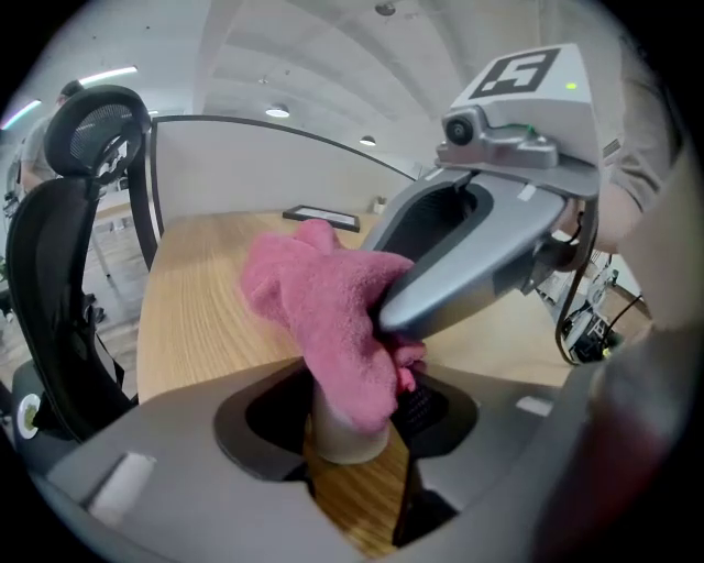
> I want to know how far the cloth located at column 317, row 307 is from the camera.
0.073 m
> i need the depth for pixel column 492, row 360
0.140 m
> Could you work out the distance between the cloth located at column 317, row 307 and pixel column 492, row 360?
0.204 m
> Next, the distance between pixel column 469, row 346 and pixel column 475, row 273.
0.146 m
